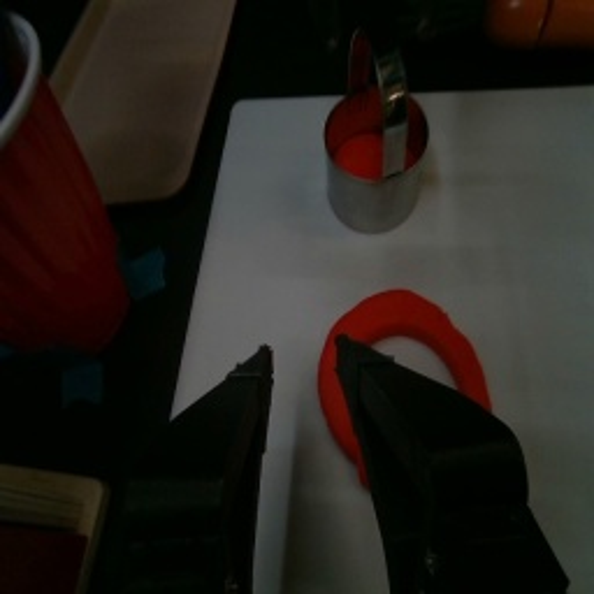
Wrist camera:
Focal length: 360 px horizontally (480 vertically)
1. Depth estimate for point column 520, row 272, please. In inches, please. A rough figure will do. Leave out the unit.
8
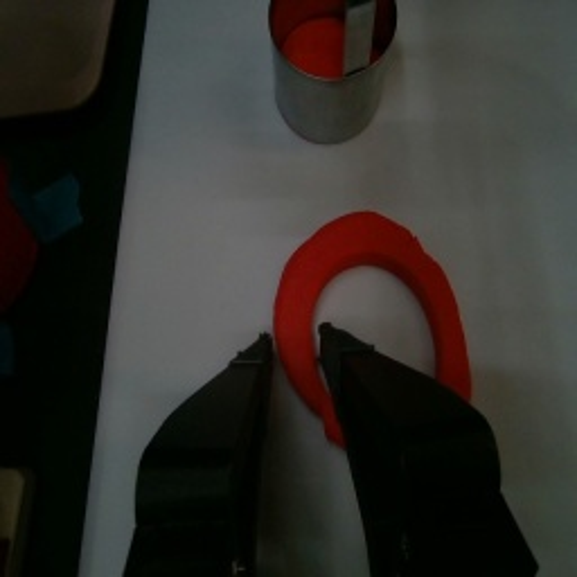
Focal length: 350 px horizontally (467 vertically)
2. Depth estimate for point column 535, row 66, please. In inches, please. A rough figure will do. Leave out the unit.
7
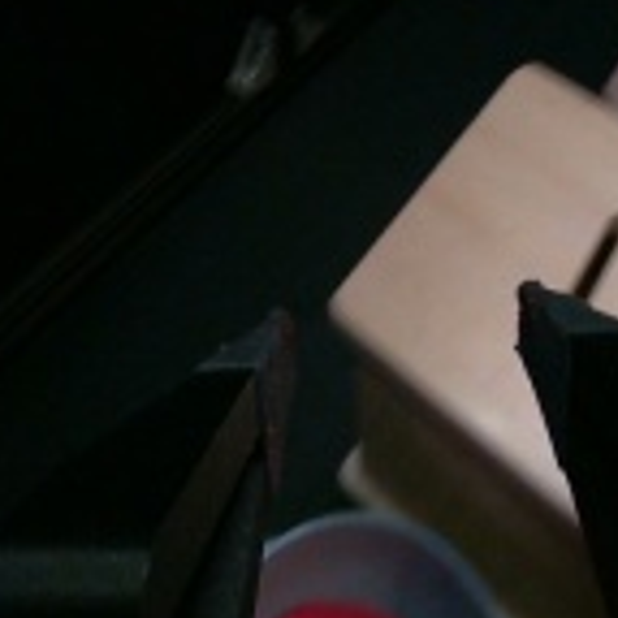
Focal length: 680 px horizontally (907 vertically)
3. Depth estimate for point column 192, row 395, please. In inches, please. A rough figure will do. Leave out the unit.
4
